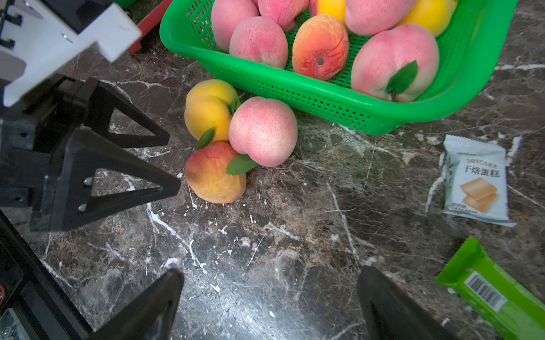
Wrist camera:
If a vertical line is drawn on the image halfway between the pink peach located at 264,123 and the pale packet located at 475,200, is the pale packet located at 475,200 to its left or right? Right.
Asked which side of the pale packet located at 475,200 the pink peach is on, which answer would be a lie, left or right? Right.
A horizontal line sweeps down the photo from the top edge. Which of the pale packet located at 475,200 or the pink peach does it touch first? The pink peach.
